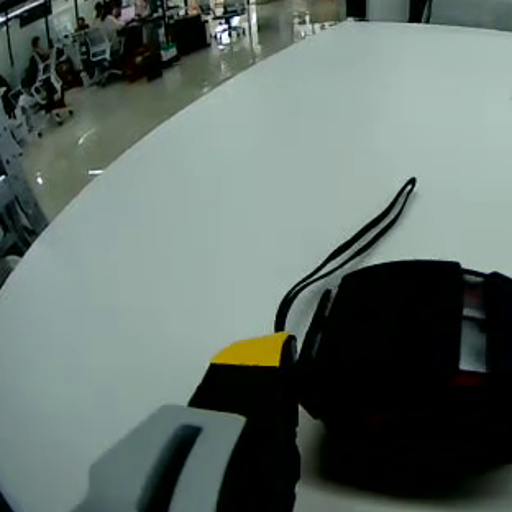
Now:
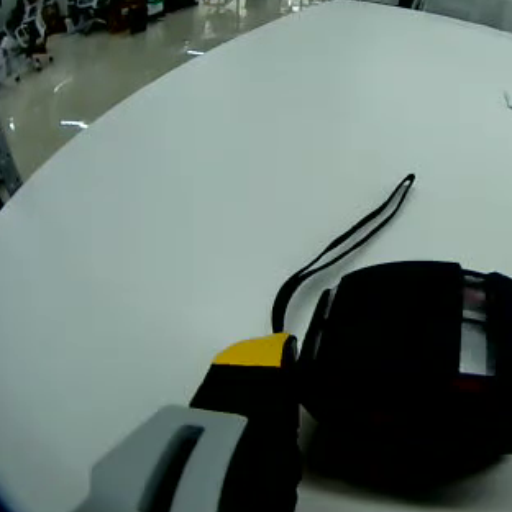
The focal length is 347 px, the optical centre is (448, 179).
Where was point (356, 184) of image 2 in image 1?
[362, 195]
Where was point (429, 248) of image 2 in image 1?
[431, 247]
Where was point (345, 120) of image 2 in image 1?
[351, 136]
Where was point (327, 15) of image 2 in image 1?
[335, 39]
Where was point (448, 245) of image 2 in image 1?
[454, 245]
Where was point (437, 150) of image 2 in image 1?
[443, 153]
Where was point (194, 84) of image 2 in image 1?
[206, 119]
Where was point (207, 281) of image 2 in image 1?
[219, 297]
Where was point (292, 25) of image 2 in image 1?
[301, 52]
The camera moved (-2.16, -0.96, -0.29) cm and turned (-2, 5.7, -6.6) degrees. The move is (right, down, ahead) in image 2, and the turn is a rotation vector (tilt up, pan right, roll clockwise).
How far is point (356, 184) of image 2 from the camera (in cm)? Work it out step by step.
Same point in image 1: (362, 195)
Lens distortion: small
Corrected for the turn = (362, 195) rotated by (2, -5.7, 6.6) degrees = (324, 171)
Disparity in x = 324 − 356 = -32 px
Pixels from centre = 324 − 448 = -124 px
Depth = (focal length × move right − pixels from centre × move ahead) / disparity = (347 × (-2.16) − (-124) × (-0.29)) / (-32) = (-749.52 − 35.96) / (-32) = -785.48 / (-32) = 24.5 cm
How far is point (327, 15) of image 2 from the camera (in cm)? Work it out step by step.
Same point in image 1: (335, 39)
Lens distortion: too large to triangulate
Depth by eye ≈ 67.5 cm
